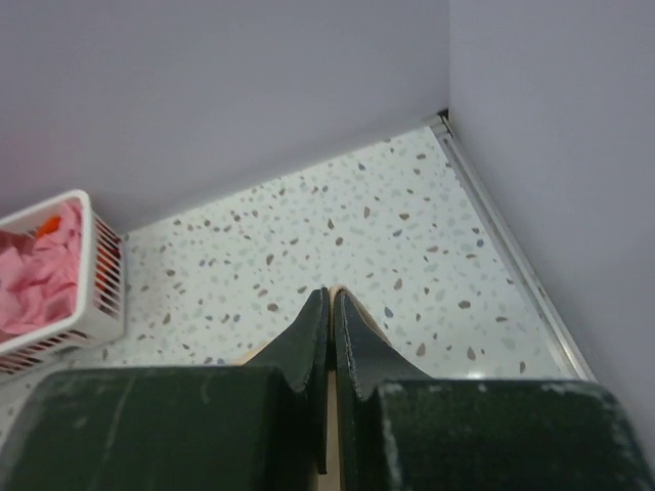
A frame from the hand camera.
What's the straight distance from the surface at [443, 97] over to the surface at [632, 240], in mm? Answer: The distance is about 544 mm.
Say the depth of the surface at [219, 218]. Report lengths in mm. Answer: Close to 870 mm.
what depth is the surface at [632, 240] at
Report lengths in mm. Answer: Looks like 418 mm.
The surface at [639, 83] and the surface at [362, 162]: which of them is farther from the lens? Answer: The surface at [362, 162] is the more distant one.
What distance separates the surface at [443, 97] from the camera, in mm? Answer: Approximately 852 mm.
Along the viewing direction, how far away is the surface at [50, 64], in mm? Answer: It's about 619 mm away.
